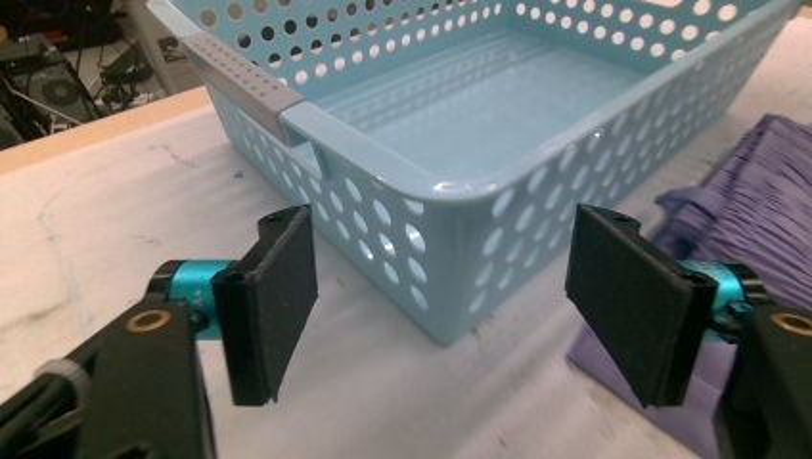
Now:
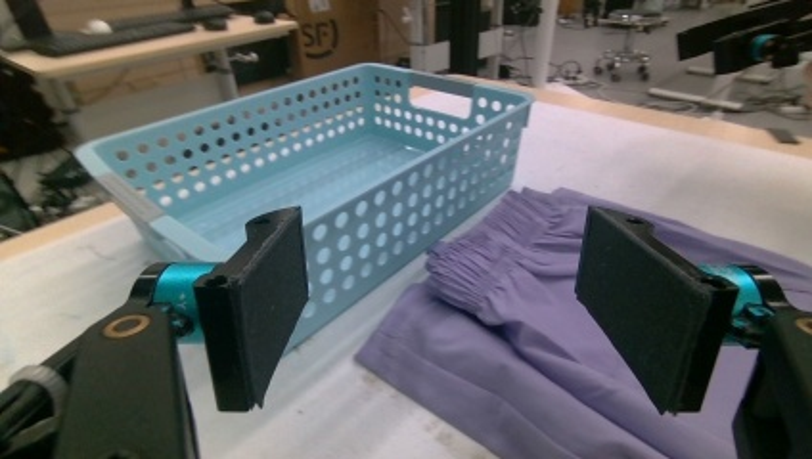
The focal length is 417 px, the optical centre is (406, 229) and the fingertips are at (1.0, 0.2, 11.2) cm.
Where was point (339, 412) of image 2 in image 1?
[567, 450]
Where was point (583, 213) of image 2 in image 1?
out of view
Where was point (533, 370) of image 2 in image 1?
out of view
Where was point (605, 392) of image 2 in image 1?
out of view
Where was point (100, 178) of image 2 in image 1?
[189, 40]
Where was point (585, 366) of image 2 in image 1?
out of view
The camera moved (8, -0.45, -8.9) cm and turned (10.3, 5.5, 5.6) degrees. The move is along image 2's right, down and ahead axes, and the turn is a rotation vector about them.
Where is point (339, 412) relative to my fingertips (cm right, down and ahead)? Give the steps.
Match in image 1: (567, 450)
Lens distortion: small
Corrected for the turn = (567, 450) rotated by (-10.3, -5.5, -5.6) degrees = (564, 529)
Disparity in x = 564 - 339 = 225 px
Pixels from centre = 564 - 406 = 158 px
Depth = (focal length * move right - pixels from centre * move ahead) / disparity = (417 * 8 - 158 * (-8.9)) / 225 = (3336 - (-1406.2)) / 225 = 4742.2 / 225 = 21.1 cm
Right of the camera = (x - centre x) * depth / focal length = (339 - 406) * 21.1 / 417 = -3.4 cm
Down from the camera = (y - centre y) * depth / focal length = (412 - 229) * 21.1 / 417 = 9.3 cm
Offset = (right, down, depth) - fingertips = (-3.4, 9.3, 21.1) - (1.0, 0.2, 11.2) = (-4.4, 9.1, 9.9) cm
Would the fingertips close on that exact spot? no
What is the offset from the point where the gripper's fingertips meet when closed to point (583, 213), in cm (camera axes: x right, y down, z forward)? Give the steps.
Match in image 1: out of view, so can't triangulate
Depth by eye ≈ 32.2 cm
Right of the camera = (x - centre x) * depth / focal length = (583 - 406) * 32.2 / 417 = 13.7 cm
Down from the camera = (y - centre y) * depth / focal length = (213 - 229) * 32.2 / 417 = -1.2 cm
Offset = (right, down, depth) - fingertips = (13.7, -1.2, 32.2) - (1.0, 0.2, 11.2) = (12.7, -1.4, 21.0) cm
Would the fingertips close on that exact spot? no
